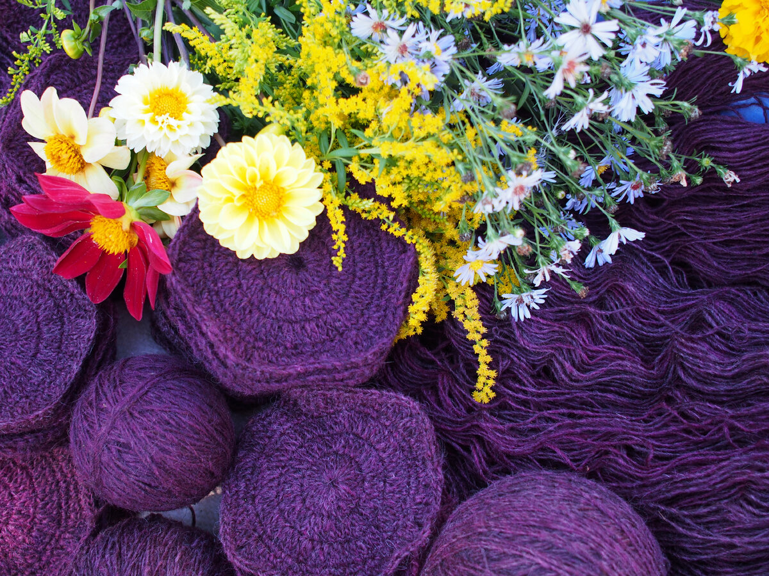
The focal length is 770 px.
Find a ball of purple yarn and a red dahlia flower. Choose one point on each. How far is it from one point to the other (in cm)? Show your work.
Ball of purple yarn: at (151, 434), depth ≈ 42.0 cm
Red dahlia flower: at (99, 240), depth ≈ 41.9 cm
Gap in the image plane ≈ 11.1 cm
Depth gap = 42.0 - 41.9 = 0.1 cm
Straight-line distance = √(gap in the image plane² + depth gap²) = √(11.1² + 0.1²) = 11.1 cm
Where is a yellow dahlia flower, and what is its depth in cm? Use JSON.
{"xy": [261, 196], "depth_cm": 39.1}
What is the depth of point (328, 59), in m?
0.376
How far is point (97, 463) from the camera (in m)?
0.426
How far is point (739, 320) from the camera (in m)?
0.445
